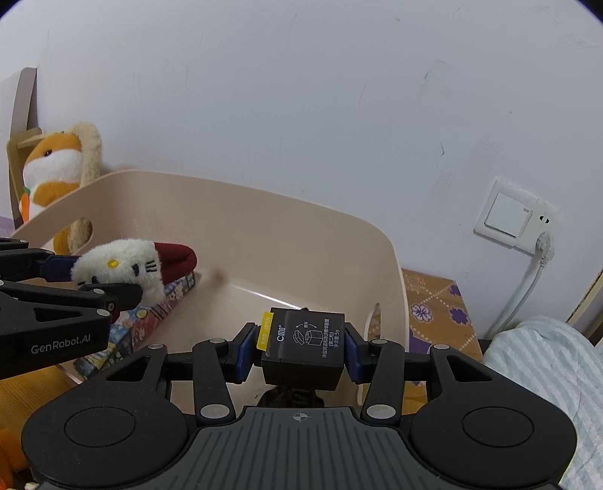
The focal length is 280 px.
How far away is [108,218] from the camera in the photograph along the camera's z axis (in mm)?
256

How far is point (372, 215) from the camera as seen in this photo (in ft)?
1.194

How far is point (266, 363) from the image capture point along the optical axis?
0.375ft

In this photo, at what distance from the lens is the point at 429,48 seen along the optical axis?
0.739ft

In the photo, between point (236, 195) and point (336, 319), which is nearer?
point (336, 319)

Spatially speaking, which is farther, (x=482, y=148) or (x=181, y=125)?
(x=181, y=125)

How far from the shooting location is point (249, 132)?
0.318 meters

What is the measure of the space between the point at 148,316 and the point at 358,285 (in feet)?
0.652

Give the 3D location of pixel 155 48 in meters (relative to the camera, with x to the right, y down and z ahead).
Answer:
(-0.192, -0.284, 0.251)

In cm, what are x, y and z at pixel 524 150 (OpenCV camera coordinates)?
(30.2, -15.4, 26.8)

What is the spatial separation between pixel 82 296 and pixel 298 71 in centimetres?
30.4

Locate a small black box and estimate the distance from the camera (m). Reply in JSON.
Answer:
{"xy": [305, 347], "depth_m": 0.118}

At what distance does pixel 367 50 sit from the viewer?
24.2 cm

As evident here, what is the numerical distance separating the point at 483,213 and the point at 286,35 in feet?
1.128

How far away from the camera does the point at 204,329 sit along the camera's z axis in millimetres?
259

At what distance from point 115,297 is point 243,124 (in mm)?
263

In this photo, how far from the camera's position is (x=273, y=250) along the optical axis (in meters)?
0.273

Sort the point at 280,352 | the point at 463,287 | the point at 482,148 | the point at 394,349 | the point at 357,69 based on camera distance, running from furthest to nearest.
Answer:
the point at 463,287
the point at 482,148
the point at 357,69
the point at 280,352
the point at 394,349
